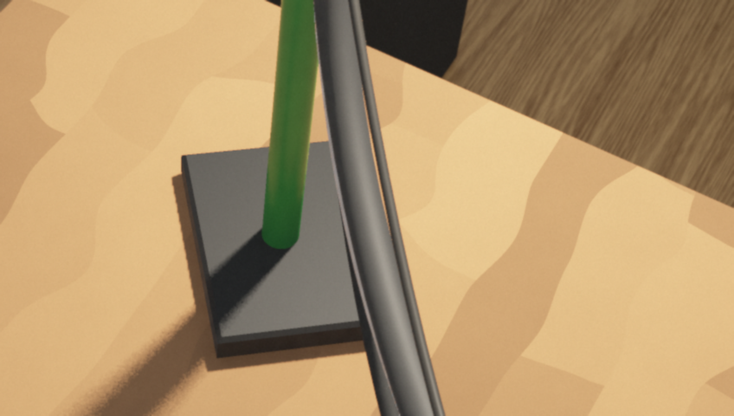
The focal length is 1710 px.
Between the spot at pixel (431, 396) and the spot at pixel (321, 206), the one that lies farther from the camera is the spot at pixel (321, 206).
Measured point to point, the spot at pixel (321, 206) and the spot at pixel (451, 231) are sixty-four millimetres apart.
From the camera's viewpoint, the farther of the spot at pixel (273, 55) and the spot at pixel (373, 333) is the spot at pixel (273, 55).
The distance from the camera to the spot at pixel (451, 231) comes out to seven hundred ninety-four millimetres.
